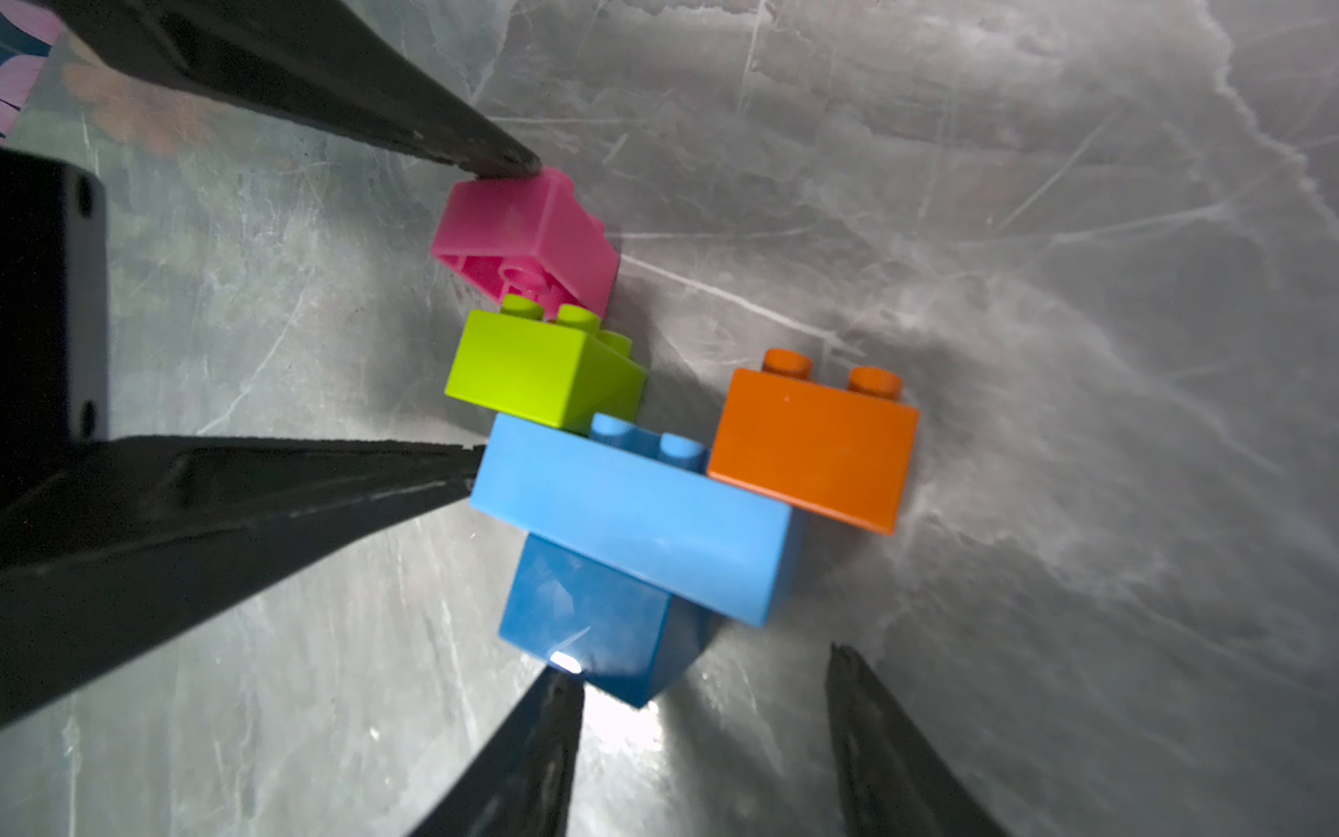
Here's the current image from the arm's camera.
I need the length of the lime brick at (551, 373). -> 41 mm
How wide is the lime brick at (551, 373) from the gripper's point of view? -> 26 mm
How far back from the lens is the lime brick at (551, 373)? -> 91 mm
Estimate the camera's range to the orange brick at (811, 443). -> 74 mm
